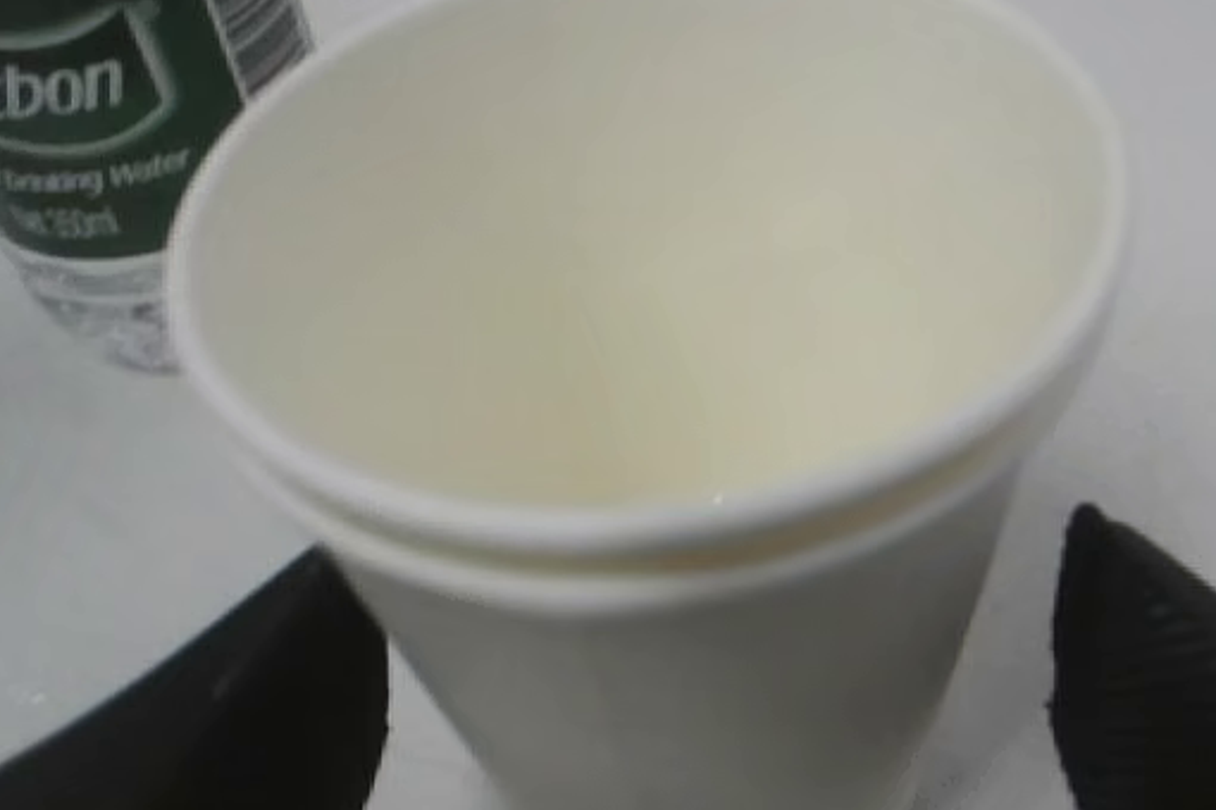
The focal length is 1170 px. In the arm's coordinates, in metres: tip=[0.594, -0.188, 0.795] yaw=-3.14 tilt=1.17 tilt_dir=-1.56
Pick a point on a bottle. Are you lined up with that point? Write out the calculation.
Bottle: pixel (118, 70)
Going straight down, the gripper lands at: (719, 756)
Gap right in the picture ≈ -0.083 m
Gap up in the picture ≈ 0.080 m
Picture right, in the arm's axes = (cos(yaw), sin(yaw)) = (cos(-3.14), sin(-3.14)) = (-1.000, -0.002)
Picture up, in the arm's axes = (-sin(yaw), cos(yaw)) = (0.002, -1.000)
Move = gap right × picture right + gap up × picture up = -0.083 × (-1.000, -0.002) + 0.080 × (0.002, -1.000) = (0.083, -0.080) m
Goal = tip + move = (0.594, -0.188) + (0.083, -0.080) = (0.677, -0.268) m
Distance to move = √(0.083² + (-0.080)²) = 0.115 m
Lined up (within 0.02 m)? 0.115 ≥ 0.02, so no
